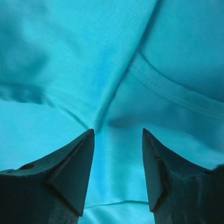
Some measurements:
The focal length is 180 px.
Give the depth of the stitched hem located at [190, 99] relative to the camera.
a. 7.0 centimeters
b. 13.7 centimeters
b.
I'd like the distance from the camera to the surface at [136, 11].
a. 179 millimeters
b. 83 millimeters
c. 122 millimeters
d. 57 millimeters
c.
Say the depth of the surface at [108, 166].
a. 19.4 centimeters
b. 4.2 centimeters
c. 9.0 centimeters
a.
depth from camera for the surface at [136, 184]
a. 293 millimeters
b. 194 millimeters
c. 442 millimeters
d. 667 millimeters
b.
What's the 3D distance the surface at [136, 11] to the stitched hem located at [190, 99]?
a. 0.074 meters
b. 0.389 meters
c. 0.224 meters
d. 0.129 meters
a.
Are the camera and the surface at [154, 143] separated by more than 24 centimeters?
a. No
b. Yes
a.
